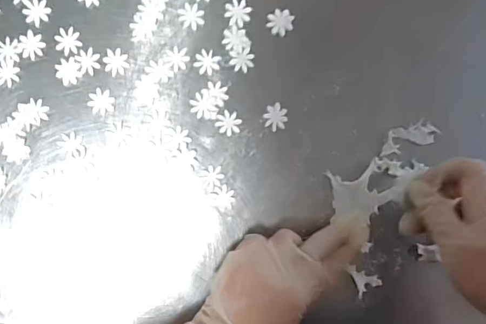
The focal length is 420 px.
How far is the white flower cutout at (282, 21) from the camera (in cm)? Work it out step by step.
Edges: (265, 24), (293, 24)
Real span: about 2.3 cm
Span in pixels = 293 - 265 = 28 px
Depth = focal length * real span / span in pixels = 420 * 2.3 / 28 = 34.5 cm
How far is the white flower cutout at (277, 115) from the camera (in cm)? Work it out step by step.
Edges: (275, 102), (275, 131)
Real span: about 2.5 cm
Span in pixels = 131 - 102 = 29 px
Depth = focal length * real span / span in pixels = 420 * 2.5 / 29 = 36.2 cm
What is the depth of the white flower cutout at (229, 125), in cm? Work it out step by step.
Edges: (214, 123), (241, 123)
Real span: about 2.3 cm
Span in pixels = 241 - 214 = 27 px
Depth = focal length * real span / span in pixels = 420 * 2.3 / 27 = 35.8 cm
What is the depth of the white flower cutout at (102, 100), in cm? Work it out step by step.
Edges: (100, 88), (100, 115)
Real span: about 2.2 cm
Span in pixels = 115 - 88 = 27 px
Depth = focal length * real span / span in pixels = 420 * 2.2 / 27 = 34.2 cm
